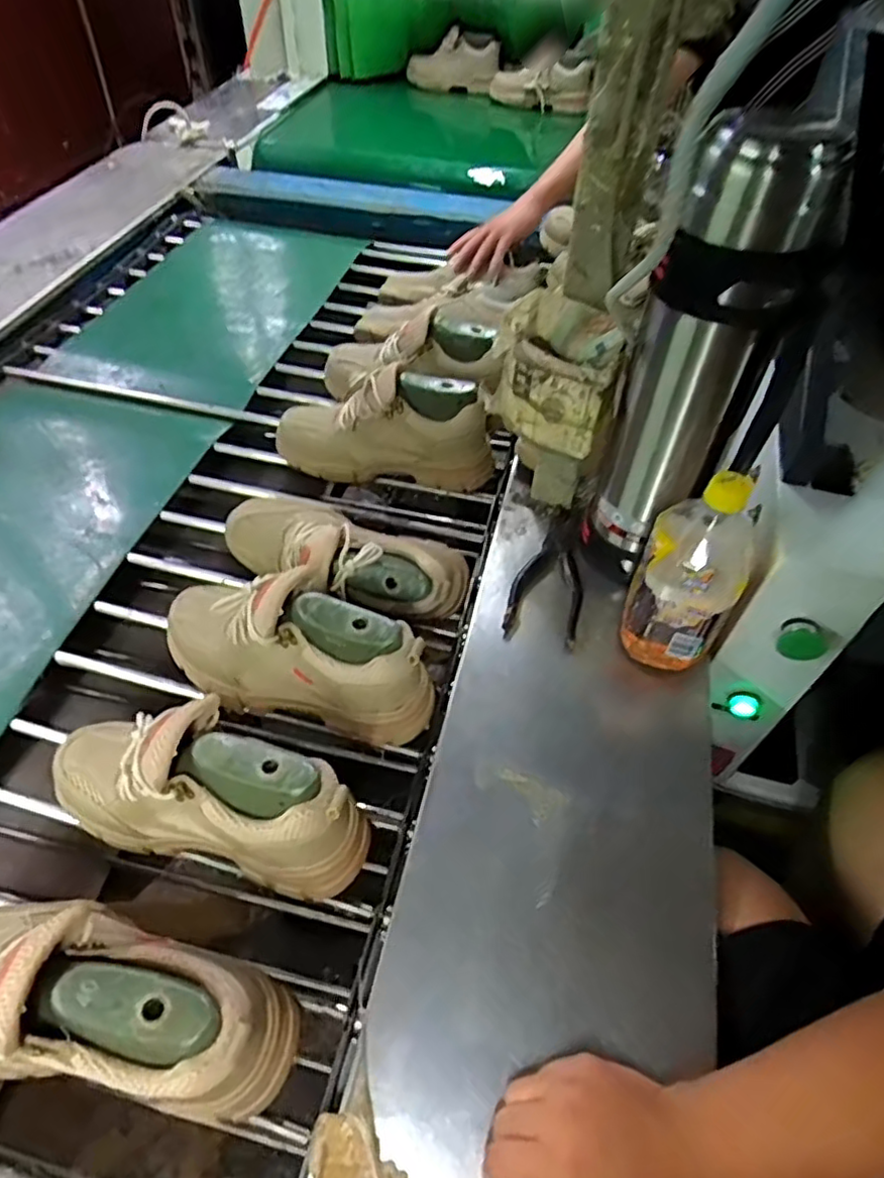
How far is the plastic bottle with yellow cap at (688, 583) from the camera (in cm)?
55.9
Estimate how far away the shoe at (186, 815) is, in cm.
50.1
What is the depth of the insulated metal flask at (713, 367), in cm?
54.1
